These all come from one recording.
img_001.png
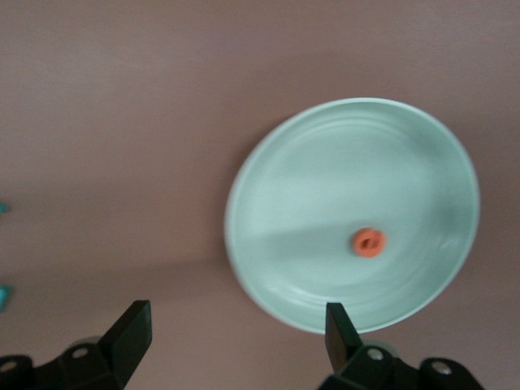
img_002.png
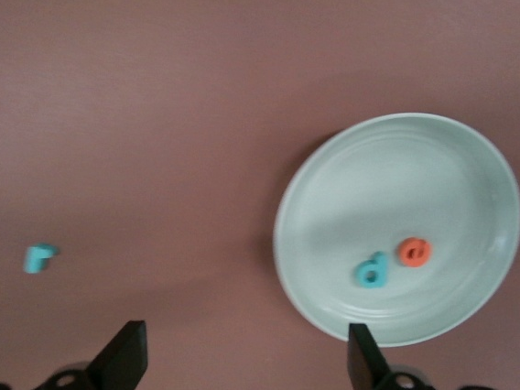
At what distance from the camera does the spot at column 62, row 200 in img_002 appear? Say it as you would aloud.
Twenty-nine centimetres.
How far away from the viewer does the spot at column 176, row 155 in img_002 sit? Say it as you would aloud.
Twenty-eight centimetres.
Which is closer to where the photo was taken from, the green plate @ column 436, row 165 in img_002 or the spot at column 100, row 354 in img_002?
The spot at column 100, row 354 in img_002.
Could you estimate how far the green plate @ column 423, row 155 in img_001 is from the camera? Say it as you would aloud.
Twenty-five centimetres.
